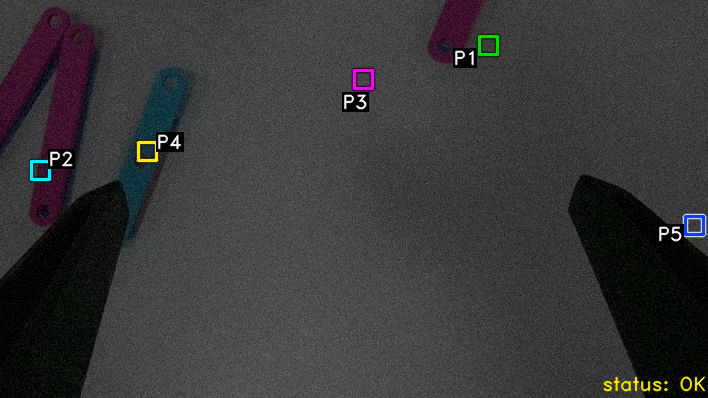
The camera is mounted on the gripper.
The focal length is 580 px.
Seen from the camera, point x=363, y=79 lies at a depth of 0.352 meters.
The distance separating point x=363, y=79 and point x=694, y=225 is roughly 0.201 meters.
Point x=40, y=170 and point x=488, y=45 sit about 0.283 meters from each other.
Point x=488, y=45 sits 0.351 meters from the camera.
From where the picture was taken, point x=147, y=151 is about 0.345 meters away.
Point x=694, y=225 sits 0.334 meters from the camera.
